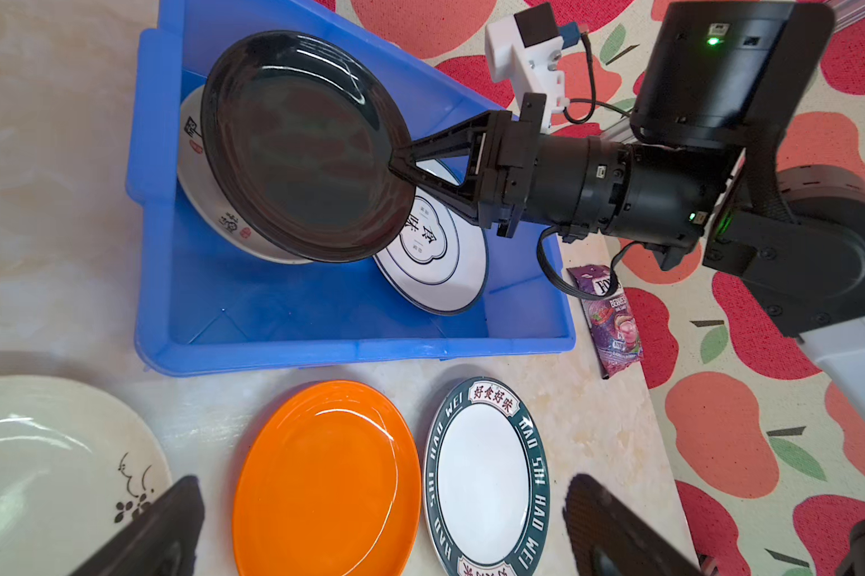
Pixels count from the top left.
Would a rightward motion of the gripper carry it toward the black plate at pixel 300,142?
No.

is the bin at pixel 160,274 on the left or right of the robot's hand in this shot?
Left.

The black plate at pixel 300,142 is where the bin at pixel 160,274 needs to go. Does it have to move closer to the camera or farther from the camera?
Farther.

